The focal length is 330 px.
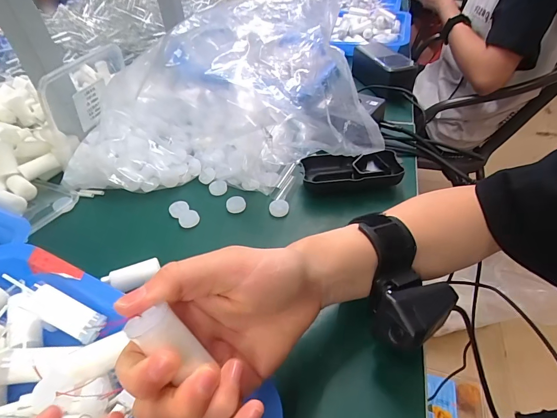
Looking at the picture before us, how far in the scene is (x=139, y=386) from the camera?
0.464 feet

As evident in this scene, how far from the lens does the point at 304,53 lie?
31.9cm

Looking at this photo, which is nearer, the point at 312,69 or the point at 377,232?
the point at 377,232

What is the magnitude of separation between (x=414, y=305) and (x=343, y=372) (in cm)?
7.2

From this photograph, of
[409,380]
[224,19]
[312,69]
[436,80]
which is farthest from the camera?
[436,80]

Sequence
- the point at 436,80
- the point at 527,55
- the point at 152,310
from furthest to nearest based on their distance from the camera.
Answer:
1. the point at 436,80
2. the point at 527,55
3. the point at 152,310

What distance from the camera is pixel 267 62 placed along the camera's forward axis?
30.9cm

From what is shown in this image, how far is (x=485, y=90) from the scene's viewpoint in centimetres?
76.8

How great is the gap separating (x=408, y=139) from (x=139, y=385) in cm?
40.5

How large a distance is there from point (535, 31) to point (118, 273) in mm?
904

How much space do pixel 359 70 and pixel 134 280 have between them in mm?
505

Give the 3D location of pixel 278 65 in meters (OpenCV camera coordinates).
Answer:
(0.000, -0.133, 0.309)

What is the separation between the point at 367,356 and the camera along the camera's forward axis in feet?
0.803

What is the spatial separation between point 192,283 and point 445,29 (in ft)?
3.093

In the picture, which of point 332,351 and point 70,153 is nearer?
point 332,351

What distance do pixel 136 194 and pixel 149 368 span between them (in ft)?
0.964

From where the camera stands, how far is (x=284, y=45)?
0.317m

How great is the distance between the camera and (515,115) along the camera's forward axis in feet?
2.981

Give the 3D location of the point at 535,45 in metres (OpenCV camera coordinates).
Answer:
(0.553, -0.352, 0.718)

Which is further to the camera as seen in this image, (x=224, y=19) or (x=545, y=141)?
(x=545, y=141)

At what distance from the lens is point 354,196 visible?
0.370 meters

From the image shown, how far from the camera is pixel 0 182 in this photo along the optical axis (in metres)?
0.396

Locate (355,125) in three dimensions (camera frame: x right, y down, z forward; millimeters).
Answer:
(79, -86, 344)
